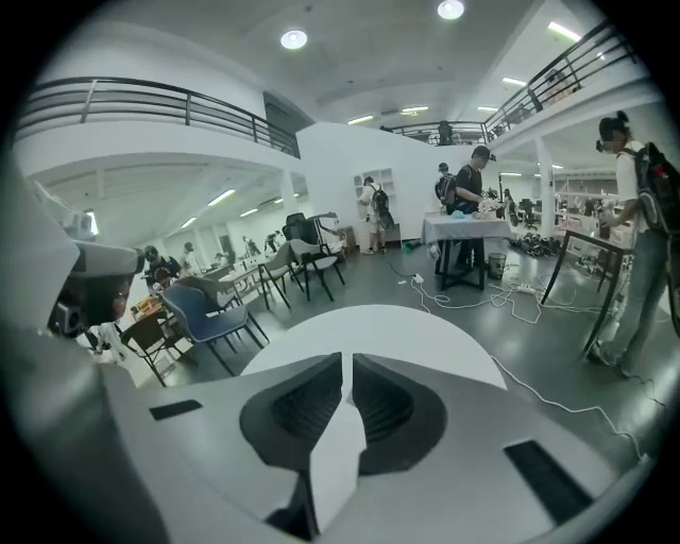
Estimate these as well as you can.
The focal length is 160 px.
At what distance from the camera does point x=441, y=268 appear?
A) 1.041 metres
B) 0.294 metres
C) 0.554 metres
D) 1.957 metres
D
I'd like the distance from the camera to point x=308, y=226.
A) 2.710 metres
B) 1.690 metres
A
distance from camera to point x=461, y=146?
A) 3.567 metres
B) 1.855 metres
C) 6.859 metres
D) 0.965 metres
A
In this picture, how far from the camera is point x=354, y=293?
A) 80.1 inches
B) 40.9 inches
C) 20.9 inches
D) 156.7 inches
A
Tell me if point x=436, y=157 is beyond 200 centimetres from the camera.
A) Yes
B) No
A
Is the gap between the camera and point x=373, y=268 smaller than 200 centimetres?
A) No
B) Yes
A
